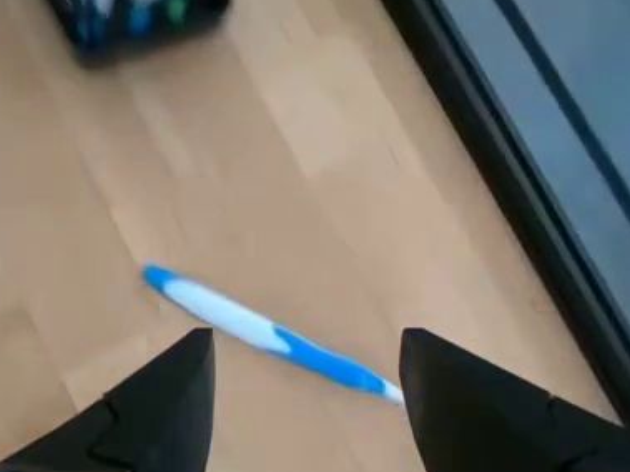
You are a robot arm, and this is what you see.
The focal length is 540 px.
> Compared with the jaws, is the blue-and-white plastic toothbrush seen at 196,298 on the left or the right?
Left.
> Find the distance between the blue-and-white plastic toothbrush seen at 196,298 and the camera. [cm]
22.6 cm.
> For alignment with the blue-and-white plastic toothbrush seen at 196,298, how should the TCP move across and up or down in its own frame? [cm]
3.9 cm left; 3.9 cm down.
